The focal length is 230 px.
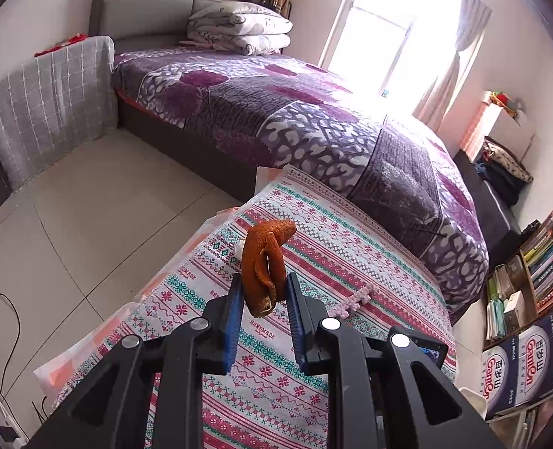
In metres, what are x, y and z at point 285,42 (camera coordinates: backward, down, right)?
(-1.390, -1.437, 0.089)

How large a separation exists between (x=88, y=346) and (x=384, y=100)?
6.645ft

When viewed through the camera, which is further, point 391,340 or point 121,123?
point 121,123

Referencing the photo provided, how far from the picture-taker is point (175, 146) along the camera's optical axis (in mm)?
769

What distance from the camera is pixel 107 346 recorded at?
200 mm

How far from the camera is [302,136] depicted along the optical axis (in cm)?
54.5

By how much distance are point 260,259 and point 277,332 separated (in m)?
0.232

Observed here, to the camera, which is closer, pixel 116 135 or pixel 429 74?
pixel 116 135

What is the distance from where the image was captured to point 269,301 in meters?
0.109

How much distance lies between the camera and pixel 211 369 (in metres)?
0.064

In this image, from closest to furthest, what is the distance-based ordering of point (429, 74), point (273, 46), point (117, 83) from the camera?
point (117, 83)
point (273, 46)
point (429, 74)

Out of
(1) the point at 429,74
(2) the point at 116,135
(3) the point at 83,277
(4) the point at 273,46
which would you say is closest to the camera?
(3) the point at 83,277

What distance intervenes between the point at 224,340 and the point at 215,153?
2.240 ft

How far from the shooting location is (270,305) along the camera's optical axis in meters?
0.110

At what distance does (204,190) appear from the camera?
78.4cm

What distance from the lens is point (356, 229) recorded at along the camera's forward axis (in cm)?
47.3

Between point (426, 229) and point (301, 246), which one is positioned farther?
point (426, 229)

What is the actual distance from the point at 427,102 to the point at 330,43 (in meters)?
1.170

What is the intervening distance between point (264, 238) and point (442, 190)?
29.47 inches

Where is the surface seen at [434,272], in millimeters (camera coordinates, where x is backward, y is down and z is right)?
(-506, 130, 433)

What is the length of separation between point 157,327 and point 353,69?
105.79 inches

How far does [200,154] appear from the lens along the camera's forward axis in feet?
2.363

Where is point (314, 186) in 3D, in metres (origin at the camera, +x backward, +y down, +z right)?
(-0.524, -0.088, 0.089)
